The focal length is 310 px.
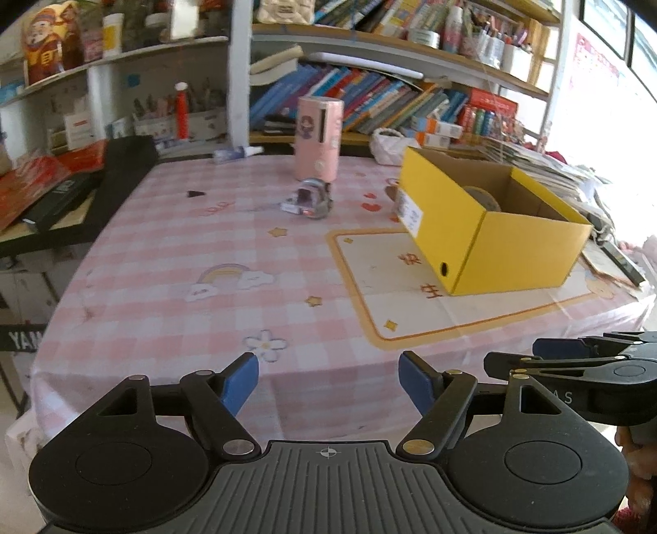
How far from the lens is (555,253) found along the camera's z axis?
33.5 centimetres

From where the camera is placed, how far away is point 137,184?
1.715 ft

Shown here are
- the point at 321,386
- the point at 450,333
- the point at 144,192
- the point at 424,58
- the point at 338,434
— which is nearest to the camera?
the point at 321,386

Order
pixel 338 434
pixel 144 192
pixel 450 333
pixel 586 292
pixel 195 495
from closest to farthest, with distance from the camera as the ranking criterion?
1. pixel 195 495
2. pixel 450 333
3. pixel 338 434
4. pixel 586 292
5. pixel 144 192

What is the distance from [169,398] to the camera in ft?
0.271

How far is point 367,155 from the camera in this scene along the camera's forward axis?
762mm

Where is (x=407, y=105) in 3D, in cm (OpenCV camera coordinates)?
(21.4, -49.2, 72.6)

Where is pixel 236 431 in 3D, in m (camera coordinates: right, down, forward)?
(-0.022, 0.035, 0.065)

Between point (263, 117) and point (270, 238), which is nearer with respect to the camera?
point (270, 238)

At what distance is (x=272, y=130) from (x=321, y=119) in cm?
26.1

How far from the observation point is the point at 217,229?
411mm

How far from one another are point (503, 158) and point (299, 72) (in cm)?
56.2

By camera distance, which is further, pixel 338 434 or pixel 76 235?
pixel 76 235

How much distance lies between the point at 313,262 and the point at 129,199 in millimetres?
396

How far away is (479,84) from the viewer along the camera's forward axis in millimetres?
868

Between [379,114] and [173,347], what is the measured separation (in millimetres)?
770

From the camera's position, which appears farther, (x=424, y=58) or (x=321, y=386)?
(x=424, y=58)

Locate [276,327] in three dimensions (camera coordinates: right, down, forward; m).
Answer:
(-0.052, 0.041, 0.289)

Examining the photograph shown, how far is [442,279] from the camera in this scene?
1.191ft

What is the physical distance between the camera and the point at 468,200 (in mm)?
299

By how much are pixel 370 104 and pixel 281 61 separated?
26.7 cm

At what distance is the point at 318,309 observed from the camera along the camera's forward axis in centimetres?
31.3

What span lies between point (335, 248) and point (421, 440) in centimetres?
34.8
